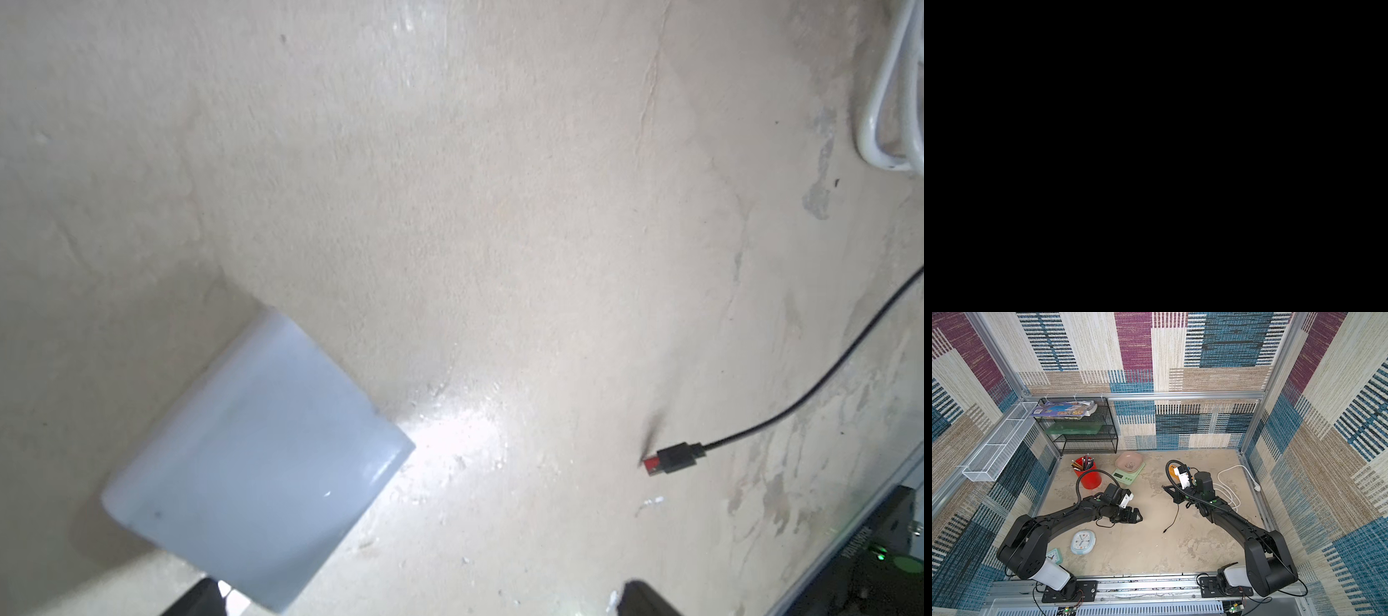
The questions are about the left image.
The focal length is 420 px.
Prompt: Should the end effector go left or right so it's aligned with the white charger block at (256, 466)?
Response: left

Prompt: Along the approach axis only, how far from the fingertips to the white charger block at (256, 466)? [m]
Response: 0.011

